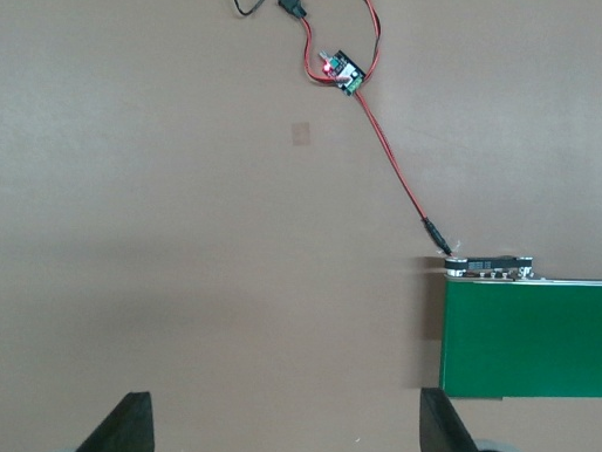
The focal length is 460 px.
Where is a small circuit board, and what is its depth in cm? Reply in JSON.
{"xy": [339, 66], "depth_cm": 57.9}
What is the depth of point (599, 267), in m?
0.63
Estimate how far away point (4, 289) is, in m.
0.61
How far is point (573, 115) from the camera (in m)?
0.60
